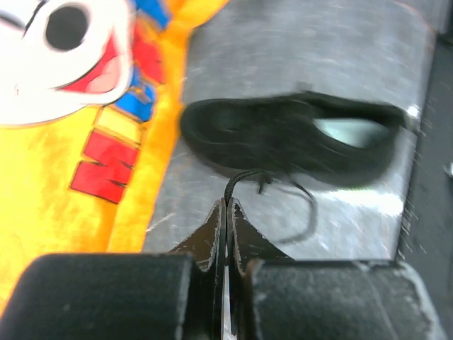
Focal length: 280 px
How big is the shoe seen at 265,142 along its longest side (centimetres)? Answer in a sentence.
I make the shoe seen at 265,142 about 24.3 centimeters.
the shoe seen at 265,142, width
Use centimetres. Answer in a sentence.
I'd put it at 9.6 centimeters.
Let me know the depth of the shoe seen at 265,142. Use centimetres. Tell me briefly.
32.0 centimeters, roughly.
